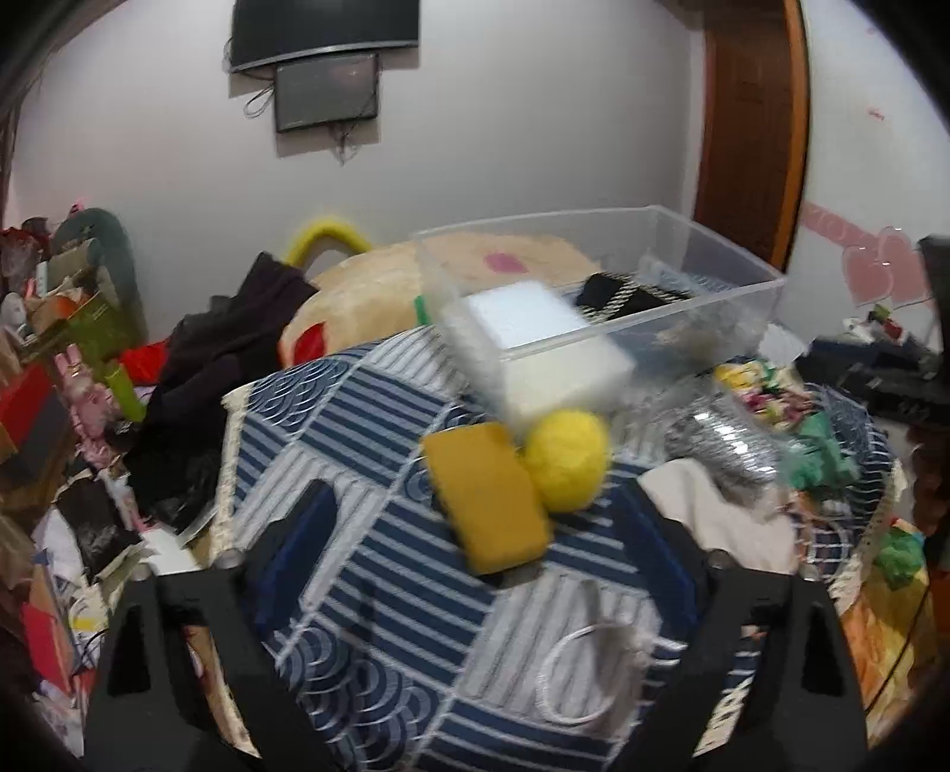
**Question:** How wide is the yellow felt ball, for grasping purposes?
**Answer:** That'd be about 3.9 centimetres.

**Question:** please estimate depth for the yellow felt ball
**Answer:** About 14.7 centimetres from the camera.

